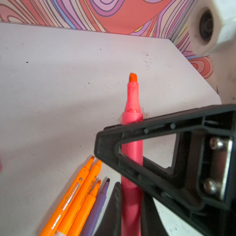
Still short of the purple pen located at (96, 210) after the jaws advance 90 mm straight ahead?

No

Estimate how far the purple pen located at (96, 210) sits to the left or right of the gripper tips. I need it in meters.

Left 0.049 m

